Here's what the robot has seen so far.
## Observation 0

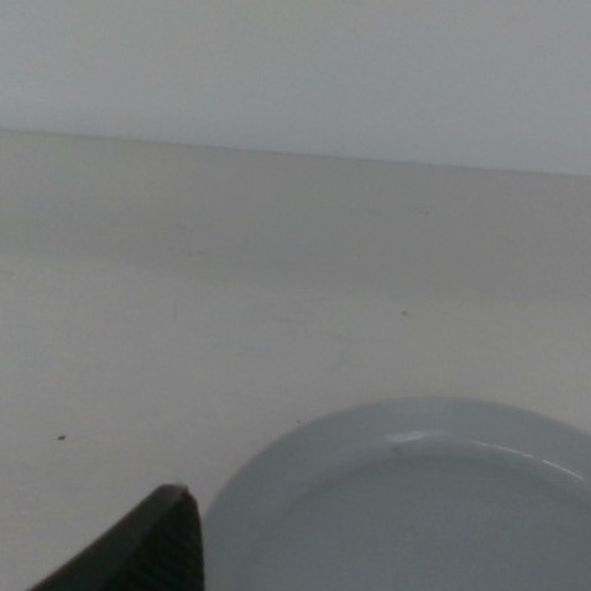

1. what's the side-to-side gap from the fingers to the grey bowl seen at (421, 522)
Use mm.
right 15mm
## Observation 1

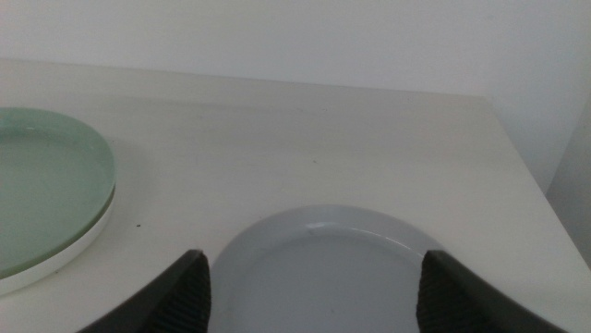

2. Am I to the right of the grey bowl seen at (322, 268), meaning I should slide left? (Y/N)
N
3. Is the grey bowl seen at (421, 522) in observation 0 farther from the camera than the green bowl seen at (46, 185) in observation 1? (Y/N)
N
